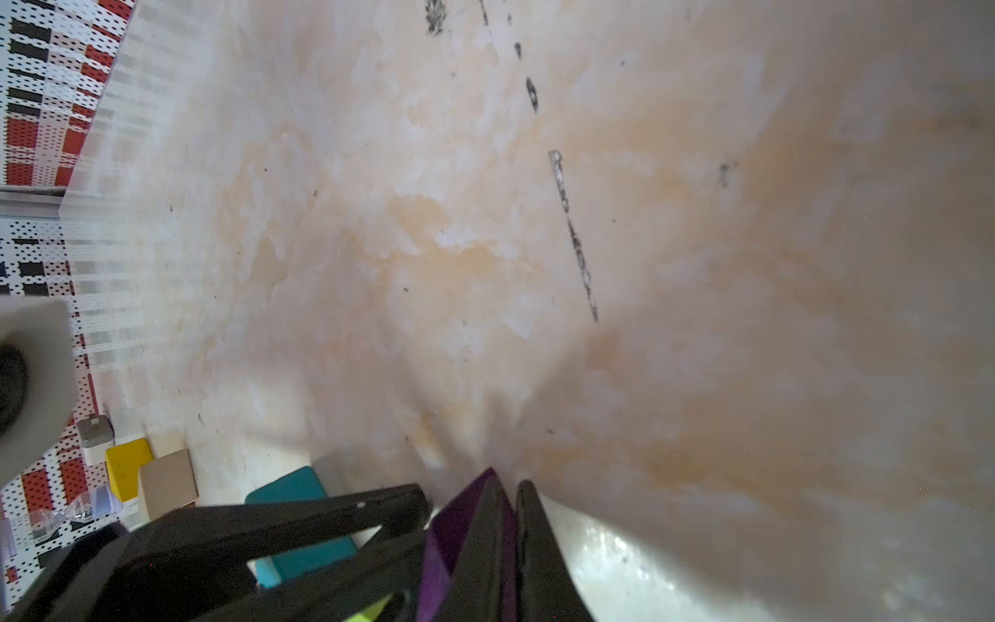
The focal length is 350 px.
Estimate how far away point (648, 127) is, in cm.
7.8
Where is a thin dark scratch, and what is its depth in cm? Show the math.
Position in the image: (554, 154)
Edge pixels: (553, 150), (595, 321)
Size in pixels = sqrt((595 - 553)^2 + (321 - 150)^2) = 176 px
Physical size ≈ 4.3 cm
Distance from the camera = focal length * physical size / size in pixels = 350 * 4.3 / 176 = 8.6 cm
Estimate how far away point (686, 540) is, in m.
0.082
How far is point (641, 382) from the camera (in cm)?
8.5
